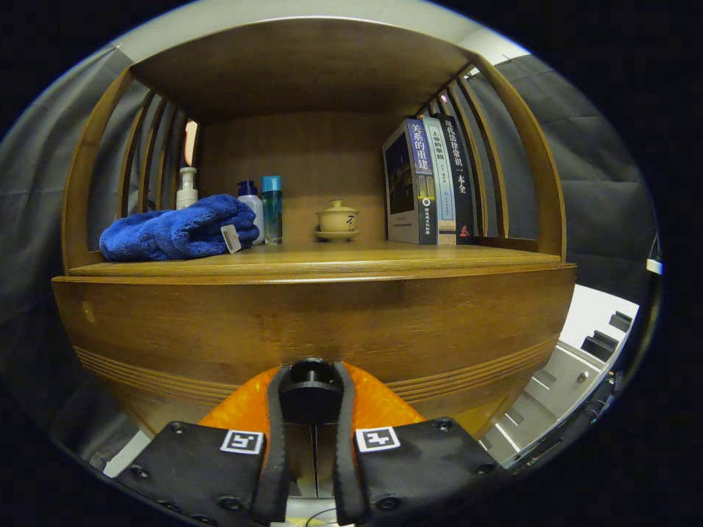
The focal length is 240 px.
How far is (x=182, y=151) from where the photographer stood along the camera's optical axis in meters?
0.376

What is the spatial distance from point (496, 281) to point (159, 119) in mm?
586

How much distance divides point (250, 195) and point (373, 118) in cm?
38.9

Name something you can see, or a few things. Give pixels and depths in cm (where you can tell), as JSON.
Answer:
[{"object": "round black knob", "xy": [310, 389]}, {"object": "countertop", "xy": [350, 257]}, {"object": "pump bottle", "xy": [186, 188], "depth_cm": 37.4}, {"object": "blue towel", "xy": [178, 233], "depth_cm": 17.3}, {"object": "little lidded cup", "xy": [338, 219], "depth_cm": 43.8}, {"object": "wooden drawer", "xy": [313, 322], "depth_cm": 17.1}]

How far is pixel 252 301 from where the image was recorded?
162mm

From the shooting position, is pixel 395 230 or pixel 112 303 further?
pixel 395 230

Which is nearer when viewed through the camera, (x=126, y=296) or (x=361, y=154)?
(x=126, y=296)

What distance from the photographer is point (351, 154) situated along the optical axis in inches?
20.36

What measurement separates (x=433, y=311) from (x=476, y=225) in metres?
0.264

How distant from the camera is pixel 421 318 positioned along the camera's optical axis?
186 mm

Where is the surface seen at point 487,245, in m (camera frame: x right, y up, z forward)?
(0.222, 0.035, 0.344)

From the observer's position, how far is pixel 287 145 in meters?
0.493

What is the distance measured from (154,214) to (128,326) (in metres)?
0.204

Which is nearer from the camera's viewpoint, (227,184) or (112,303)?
(112,303)

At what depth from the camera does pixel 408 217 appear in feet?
1.335

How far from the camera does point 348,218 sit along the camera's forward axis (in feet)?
1.454

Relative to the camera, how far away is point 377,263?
181mm

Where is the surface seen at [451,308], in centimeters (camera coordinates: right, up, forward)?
(8.7, -4.2, 19.0)
